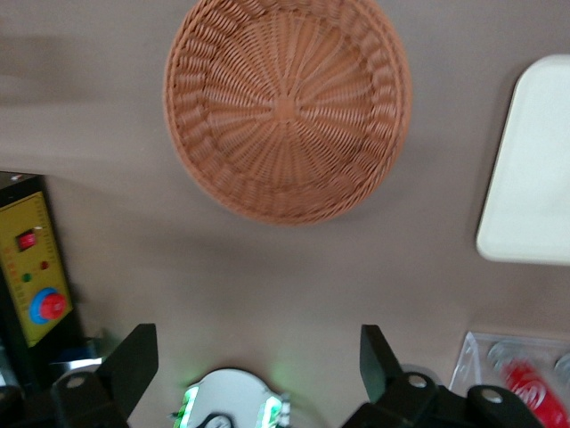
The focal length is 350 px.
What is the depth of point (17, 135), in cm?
51.5
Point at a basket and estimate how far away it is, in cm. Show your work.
Pixel: (288, 93)
Edges: (165, 112), (410, 112)
Size in pixels = 410 - 165 = 245 px
Real size ≈ 29.1 cm
Depth = focal length × real size / size in pixels = 350 × 29.1 / 245 = 41.6 cm
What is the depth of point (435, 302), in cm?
55.2
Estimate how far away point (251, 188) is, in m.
0.489
